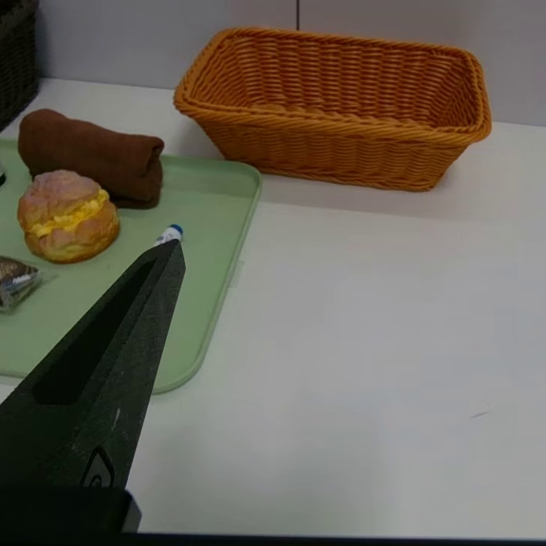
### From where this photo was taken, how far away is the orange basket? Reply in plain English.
Its depth is about 428 millimeters.

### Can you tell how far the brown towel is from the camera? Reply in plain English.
I'd say 429 millimeters.

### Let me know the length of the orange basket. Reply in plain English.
Around 285 millimeters long.

